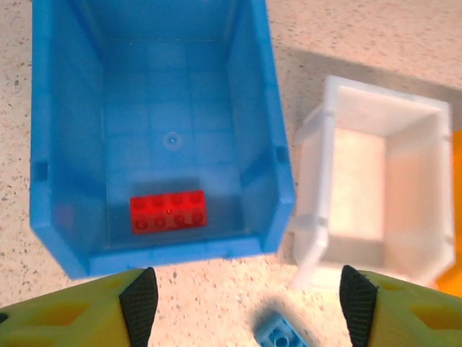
Horizontally, the white bin at (307, 183) falls on this side of the gripper in the photo: right
To be in the horizontal centre of the wrist-camera image, the blue bin at (54, 145) would need to be nudged to the right.
If the blue bin at (54, 145) were picked up and set down at the blue brick at (282, 341), it would have traveled across the image to the right.
